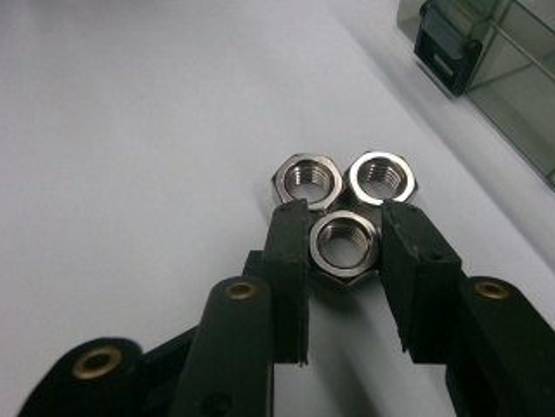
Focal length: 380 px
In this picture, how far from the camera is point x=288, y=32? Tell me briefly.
From where the picture was taken, point x=288, y=32 is about 167 millimeters away.
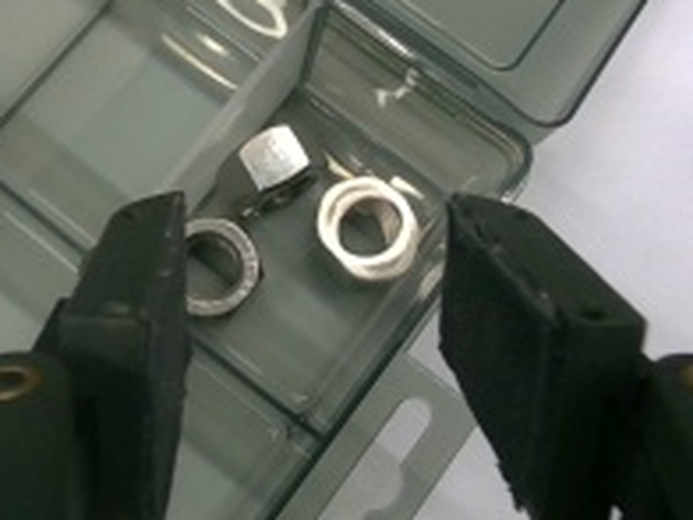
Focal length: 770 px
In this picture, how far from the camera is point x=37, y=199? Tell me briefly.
From where the picture was taken, point x=37, y=199 is about 165 millimeters away.
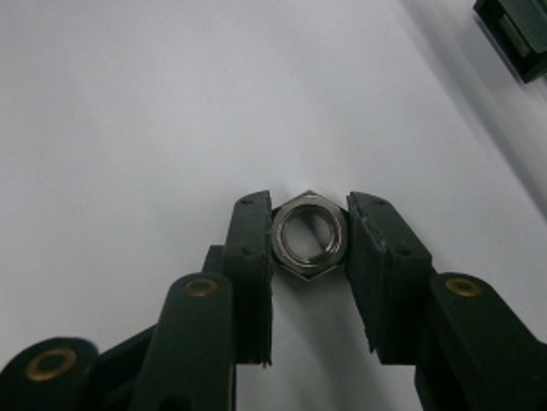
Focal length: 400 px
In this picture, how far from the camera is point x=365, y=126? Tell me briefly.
From where the picture was taken, point x=365, y=126 is about 117 millimeters away.
